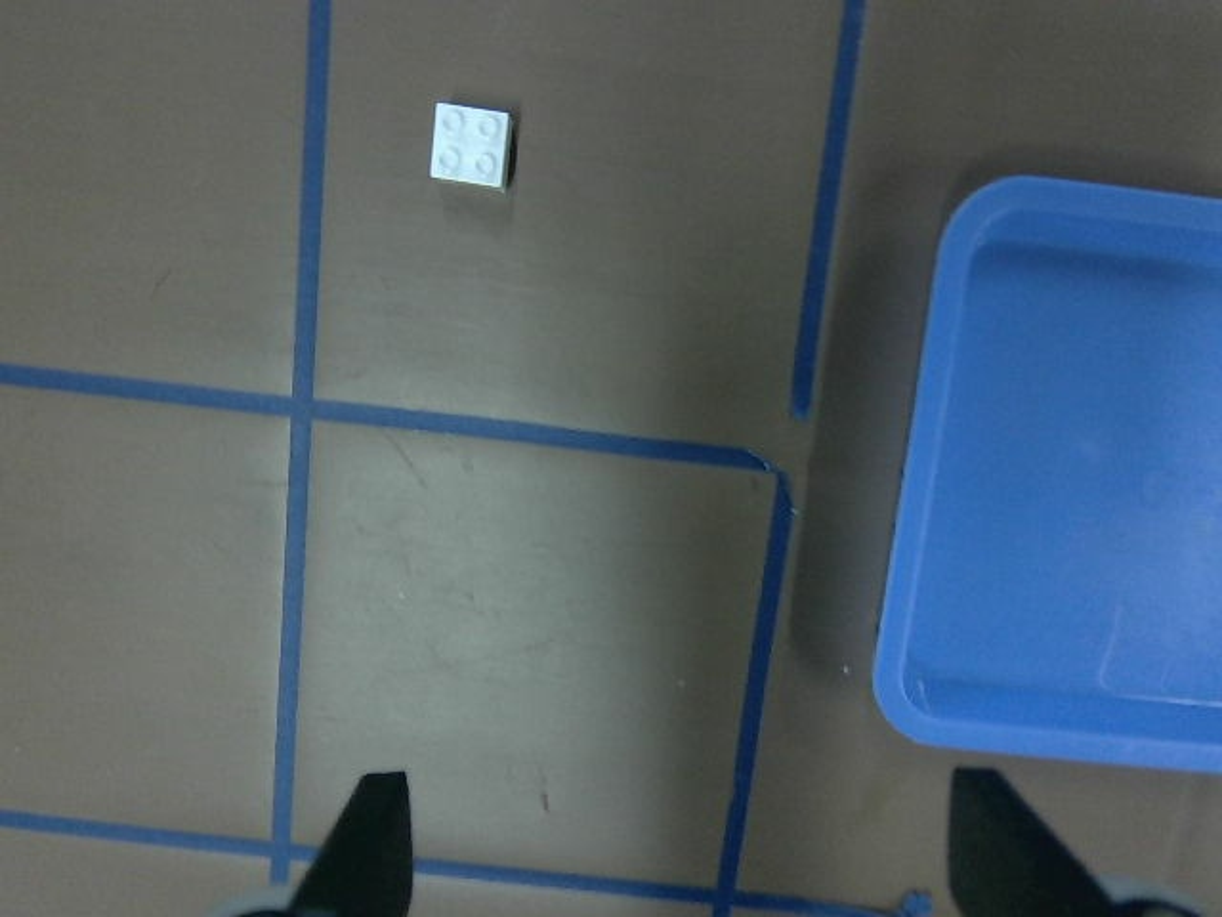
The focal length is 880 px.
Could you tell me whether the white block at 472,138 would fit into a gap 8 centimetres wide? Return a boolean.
True
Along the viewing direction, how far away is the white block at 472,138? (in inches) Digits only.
15.8
